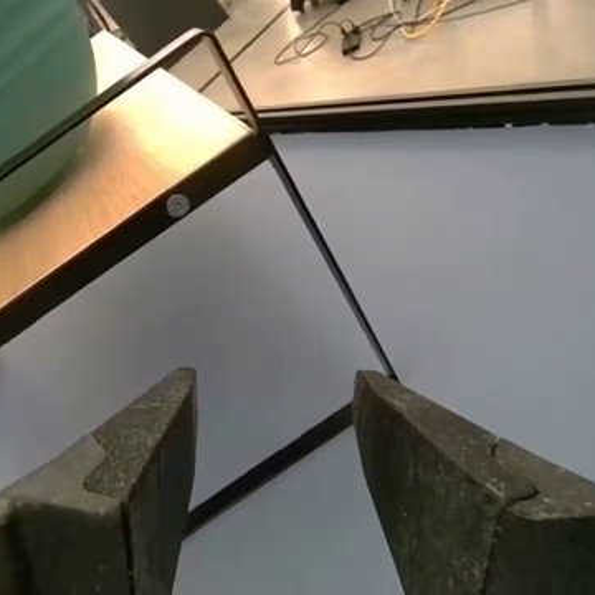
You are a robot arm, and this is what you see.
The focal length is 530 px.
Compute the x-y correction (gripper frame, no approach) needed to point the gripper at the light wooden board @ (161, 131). Left 4.0 cm and up 4.3 cm.
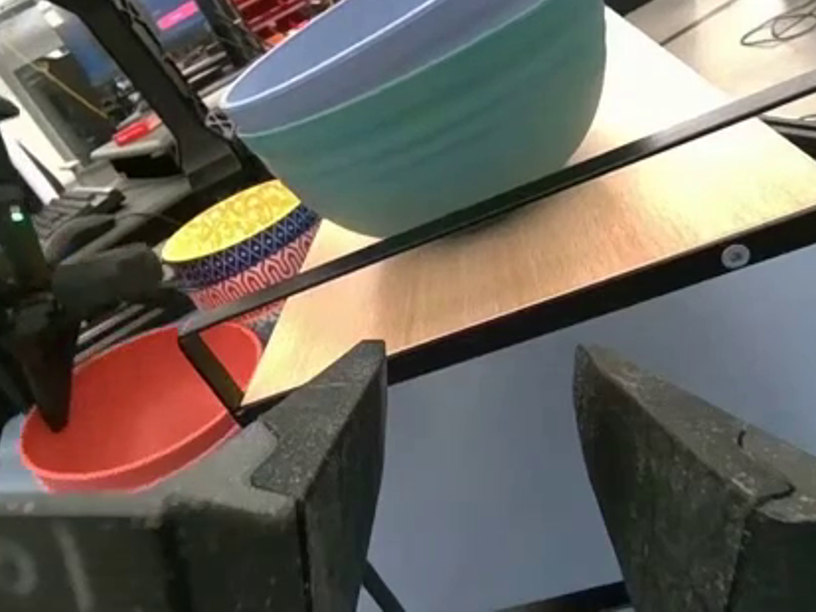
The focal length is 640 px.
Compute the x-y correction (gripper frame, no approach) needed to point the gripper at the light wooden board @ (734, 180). Right 9.1 cm and up 0.7 cm.
